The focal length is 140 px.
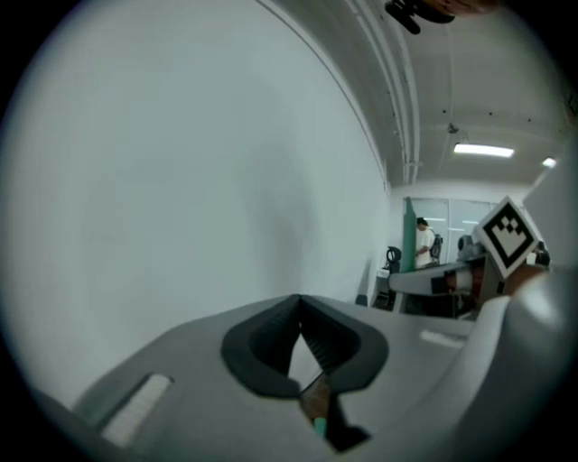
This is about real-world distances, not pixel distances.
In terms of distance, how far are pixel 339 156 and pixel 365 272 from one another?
44.64 inches

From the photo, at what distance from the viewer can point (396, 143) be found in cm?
221.7

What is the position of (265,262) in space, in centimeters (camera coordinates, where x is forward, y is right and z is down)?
(36.3, -7.6, 8.9)

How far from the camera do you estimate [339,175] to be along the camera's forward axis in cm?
65.6

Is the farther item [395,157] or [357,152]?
[395,157]

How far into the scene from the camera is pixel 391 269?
3.511ft

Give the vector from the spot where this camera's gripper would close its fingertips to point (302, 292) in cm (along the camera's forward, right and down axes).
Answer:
(39.6, 3.2, 19.5)

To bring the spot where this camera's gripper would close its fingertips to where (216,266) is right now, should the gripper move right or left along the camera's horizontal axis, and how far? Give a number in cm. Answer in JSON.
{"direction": "left", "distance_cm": 17.4}

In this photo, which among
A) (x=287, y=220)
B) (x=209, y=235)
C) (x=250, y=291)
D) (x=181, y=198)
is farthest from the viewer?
(x=287, y=220)

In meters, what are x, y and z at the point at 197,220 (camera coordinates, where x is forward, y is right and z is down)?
(0.235, -0.187, -0.018)

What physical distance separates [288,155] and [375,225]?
4.567 feet

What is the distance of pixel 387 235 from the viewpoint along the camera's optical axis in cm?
254.8

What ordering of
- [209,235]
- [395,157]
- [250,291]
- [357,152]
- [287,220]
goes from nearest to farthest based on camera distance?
[209,235]
[250,291]
[287,220]
[357,152]
[395,157]

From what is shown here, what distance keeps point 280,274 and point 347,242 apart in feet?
1.736

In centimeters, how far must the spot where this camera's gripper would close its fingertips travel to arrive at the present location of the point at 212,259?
23.4

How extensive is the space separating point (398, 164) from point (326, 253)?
142.32 inches

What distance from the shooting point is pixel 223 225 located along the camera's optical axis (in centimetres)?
27.5

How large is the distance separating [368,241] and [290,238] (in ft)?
3.575

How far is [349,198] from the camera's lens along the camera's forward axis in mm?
784

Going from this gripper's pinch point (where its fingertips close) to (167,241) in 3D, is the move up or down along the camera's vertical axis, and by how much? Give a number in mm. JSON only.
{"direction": "up", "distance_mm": 32}

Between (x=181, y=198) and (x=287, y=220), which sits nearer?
(x=181, y=198)

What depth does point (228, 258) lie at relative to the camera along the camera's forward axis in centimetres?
28.7

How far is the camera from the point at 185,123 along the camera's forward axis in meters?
0.186

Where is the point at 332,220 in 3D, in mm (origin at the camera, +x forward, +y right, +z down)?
(628, 189, -43)

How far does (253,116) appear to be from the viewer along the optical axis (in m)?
0.291

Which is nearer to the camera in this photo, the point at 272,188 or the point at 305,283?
the point at 272,188

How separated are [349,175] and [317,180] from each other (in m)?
0.381
